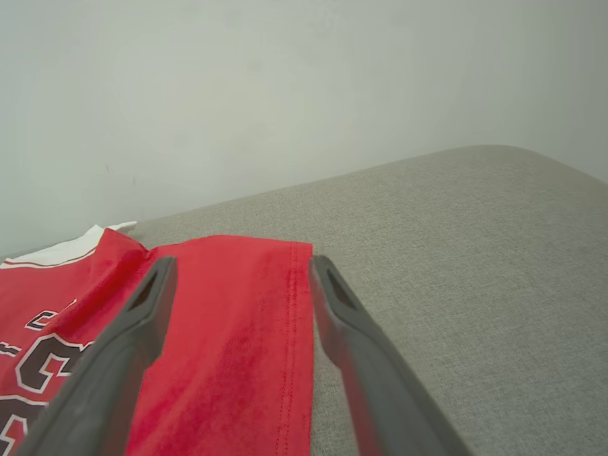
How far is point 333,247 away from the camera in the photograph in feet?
0.993

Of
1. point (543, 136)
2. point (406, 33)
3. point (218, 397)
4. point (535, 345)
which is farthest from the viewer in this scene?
point (543, 136)

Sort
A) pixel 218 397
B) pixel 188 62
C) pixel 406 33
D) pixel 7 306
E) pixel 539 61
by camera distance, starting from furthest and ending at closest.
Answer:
pixel 539 61
pixel 406 33
pixel 188 62
pixel 7 306
pixel 218 397

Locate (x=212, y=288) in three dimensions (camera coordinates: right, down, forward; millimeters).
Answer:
(-74, 50, 260)

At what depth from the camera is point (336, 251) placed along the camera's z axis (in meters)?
0.297

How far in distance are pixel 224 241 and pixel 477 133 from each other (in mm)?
534

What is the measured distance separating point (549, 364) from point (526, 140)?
58.2 centimetres

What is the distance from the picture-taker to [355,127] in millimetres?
580

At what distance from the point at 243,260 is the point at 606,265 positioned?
269 mm

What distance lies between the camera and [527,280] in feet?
0.838

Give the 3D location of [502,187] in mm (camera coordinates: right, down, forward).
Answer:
(201, -41, 367)

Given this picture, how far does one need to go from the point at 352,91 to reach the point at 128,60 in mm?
347

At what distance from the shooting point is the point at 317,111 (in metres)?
0.551

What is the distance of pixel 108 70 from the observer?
451 millimetres

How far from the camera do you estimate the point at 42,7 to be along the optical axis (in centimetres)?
39.2

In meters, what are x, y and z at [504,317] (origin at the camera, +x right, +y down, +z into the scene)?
(0.128, 0.058, 0.231)

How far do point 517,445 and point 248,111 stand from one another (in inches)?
19.73

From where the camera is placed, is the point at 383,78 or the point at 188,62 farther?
the point at 383,78

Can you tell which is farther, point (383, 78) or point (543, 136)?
point (543, 136)

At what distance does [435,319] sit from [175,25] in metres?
0.490

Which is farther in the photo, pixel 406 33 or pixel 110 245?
pixel 406 33

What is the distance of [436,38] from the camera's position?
1.750 feet

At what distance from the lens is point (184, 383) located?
0.642 feet
